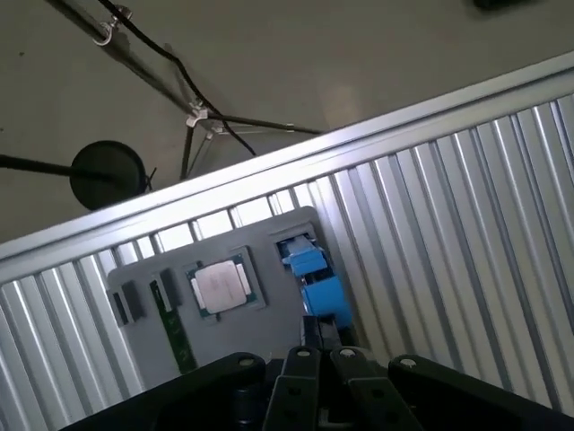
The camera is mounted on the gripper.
The camera is separated from the point at 410,77 by 1123 mm.
The point at 214,15 lies at roughly 1120 mm from the camera.
In camera coordinates, the point at 387,300 has a depth of 339 mm.
Along the camera's viewing axis, the point at 73,415 is 339 mm out.
The depth of the point at 33,132 is 1133 mm.
From the viewpoint of this photo, the point at 283,224 is 333 mm away.
The z-distance from the camera to the point at 556,353 is 340 mm.
